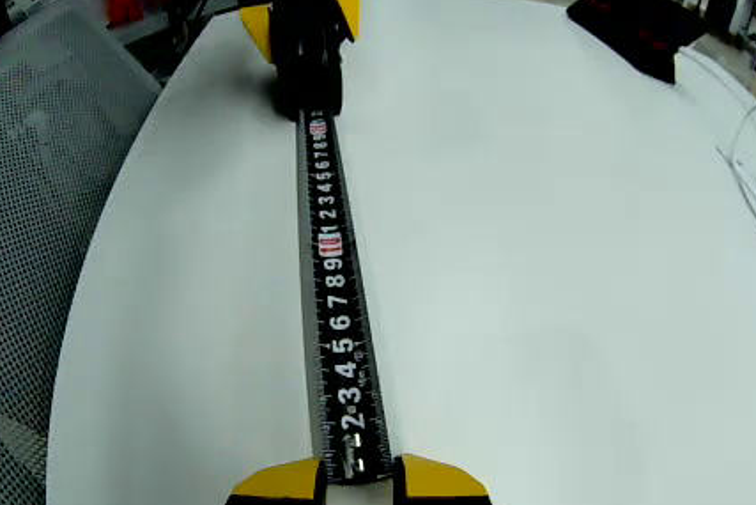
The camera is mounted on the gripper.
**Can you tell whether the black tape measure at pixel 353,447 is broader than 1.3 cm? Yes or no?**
Yes.

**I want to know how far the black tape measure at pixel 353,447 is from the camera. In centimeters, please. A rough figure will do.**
About 12 cm.

